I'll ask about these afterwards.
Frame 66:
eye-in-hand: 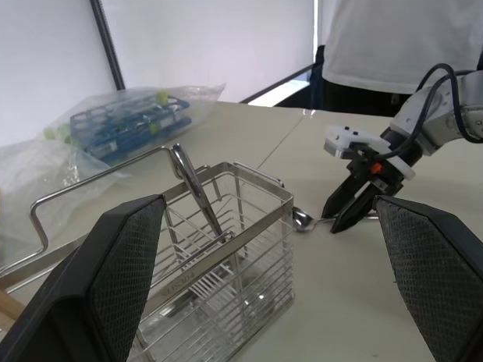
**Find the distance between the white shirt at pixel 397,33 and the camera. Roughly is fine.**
0.74 m

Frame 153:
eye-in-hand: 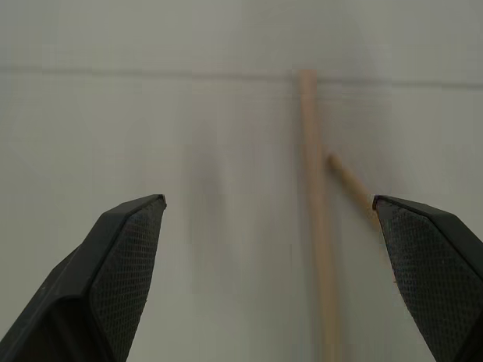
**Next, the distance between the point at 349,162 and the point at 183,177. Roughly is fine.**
0.09 m

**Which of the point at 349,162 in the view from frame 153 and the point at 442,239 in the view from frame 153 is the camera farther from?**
The point at 349,162 in the view from frame 153

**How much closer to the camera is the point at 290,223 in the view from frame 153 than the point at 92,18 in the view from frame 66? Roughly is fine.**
0.70 m

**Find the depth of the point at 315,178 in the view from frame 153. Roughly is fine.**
0.17 m

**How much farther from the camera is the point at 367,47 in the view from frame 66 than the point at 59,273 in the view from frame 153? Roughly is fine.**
0.73 m

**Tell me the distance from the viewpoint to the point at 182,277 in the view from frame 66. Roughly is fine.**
0.19 m

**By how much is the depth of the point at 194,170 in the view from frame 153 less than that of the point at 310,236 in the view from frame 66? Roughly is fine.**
0.22 m

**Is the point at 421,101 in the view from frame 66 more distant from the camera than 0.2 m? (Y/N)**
Y

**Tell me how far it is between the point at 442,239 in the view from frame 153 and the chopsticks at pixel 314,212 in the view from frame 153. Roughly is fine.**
0.09 m

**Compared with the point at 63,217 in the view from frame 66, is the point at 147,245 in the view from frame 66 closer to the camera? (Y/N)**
Y

